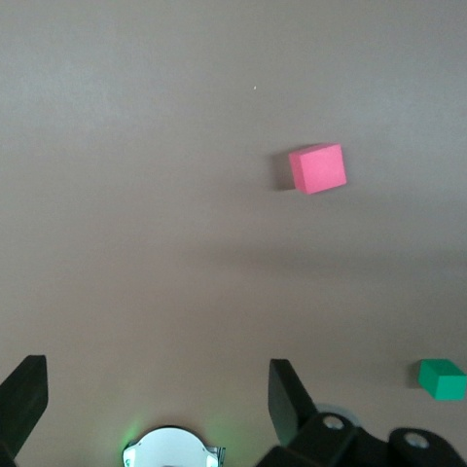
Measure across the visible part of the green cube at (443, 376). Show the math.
True span ≈ 7.1 cm
Edge pixels: (443, 359), (443, 400)
Span in the image = 400 - 359 = 41 px
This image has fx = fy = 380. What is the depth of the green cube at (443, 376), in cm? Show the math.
Distance from the camera = focal length * true span / span in the image = 380 * 7.1 / 41 = 65.8 cm
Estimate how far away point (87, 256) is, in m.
0.65
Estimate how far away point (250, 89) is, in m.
0.57
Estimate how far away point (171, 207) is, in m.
0.63
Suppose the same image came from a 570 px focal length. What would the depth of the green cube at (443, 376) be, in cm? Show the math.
Distance from the camera = focal length * true span / span in the image = 570 * 7.1 / 41 = 98.7 cm
